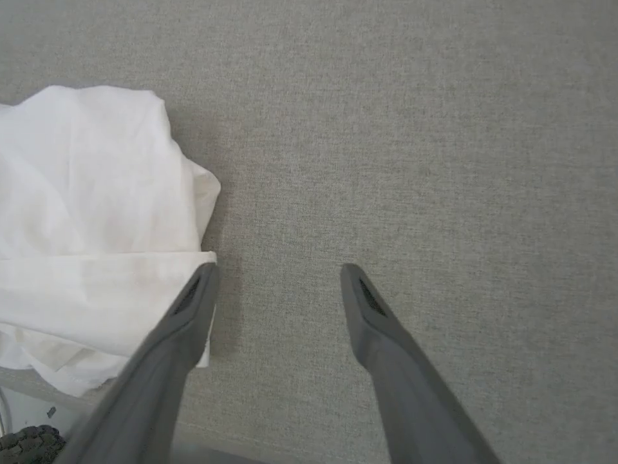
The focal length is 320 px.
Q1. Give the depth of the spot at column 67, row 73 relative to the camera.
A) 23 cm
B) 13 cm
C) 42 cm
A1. A

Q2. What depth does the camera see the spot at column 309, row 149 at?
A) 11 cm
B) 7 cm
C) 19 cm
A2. C

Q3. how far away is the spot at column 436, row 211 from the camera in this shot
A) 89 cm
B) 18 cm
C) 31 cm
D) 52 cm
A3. B

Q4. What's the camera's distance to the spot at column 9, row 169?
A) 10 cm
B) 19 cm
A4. B

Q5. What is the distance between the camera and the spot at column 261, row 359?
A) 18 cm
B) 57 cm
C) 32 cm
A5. A

